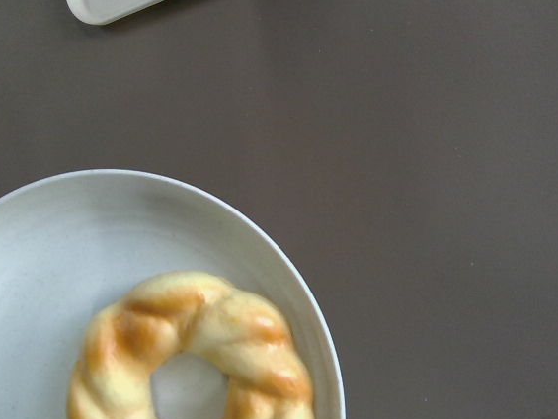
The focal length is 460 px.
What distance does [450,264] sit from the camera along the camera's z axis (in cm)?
34.1

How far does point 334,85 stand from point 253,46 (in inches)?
3.05

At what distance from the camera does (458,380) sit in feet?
1.128

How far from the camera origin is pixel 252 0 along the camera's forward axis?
14.97 inches

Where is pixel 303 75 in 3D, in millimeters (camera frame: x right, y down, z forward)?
(20, -108, 369)

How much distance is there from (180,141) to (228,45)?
0.092m

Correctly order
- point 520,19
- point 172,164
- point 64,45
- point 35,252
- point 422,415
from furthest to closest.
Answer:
point 64,45 → point 172,164 → point 422,415 → point 520,19 → point 35,252

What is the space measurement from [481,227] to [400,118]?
0.329ft

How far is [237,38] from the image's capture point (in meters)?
0.386

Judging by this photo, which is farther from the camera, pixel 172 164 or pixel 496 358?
pixel 172 164

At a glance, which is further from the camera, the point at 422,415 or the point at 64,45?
the point at 64,45

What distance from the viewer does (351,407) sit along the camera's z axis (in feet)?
1.216

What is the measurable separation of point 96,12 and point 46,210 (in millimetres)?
298

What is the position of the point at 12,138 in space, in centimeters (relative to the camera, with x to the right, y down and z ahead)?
(-27.6, -7.3, 47.0)

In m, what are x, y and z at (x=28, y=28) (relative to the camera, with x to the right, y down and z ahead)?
(-0.252, -0.182, 0.457)

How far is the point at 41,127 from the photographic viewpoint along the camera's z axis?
45.7cm

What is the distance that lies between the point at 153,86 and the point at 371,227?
23.1cm

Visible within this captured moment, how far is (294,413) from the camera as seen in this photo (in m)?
0.215

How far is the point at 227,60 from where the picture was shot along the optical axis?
15.34 inches

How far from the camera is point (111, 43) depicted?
42.6 cm

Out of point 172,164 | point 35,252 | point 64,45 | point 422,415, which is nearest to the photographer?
point 35,252

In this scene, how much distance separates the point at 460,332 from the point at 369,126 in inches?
6.67

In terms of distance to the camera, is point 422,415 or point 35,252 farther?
point 422,415
